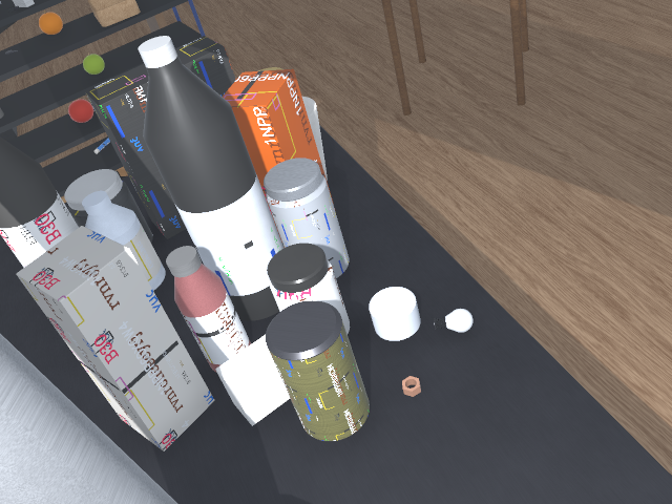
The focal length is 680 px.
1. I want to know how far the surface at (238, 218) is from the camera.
around 68.0 centimetres
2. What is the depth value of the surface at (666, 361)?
around 137.1 centimetres
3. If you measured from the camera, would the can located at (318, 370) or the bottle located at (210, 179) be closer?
the can
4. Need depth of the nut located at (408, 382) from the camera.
around 64.3 centimetres
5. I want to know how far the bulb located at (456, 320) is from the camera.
around 66.6 centimetres
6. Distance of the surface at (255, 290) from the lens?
around 73.5 centimetres
